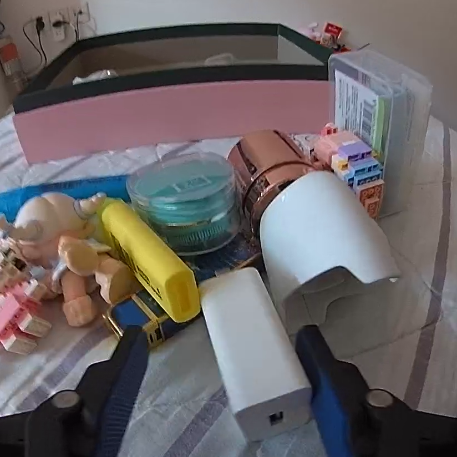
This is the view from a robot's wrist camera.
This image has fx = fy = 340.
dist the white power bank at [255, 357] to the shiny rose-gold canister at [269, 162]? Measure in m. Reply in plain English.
Around 0.10 m.
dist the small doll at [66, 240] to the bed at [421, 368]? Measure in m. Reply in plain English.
Around 0.15 m.
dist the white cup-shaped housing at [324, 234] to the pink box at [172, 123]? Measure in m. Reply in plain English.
Around 0.17 m.
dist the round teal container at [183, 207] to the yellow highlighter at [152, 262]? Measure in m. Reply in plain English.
Around 0.04 m.
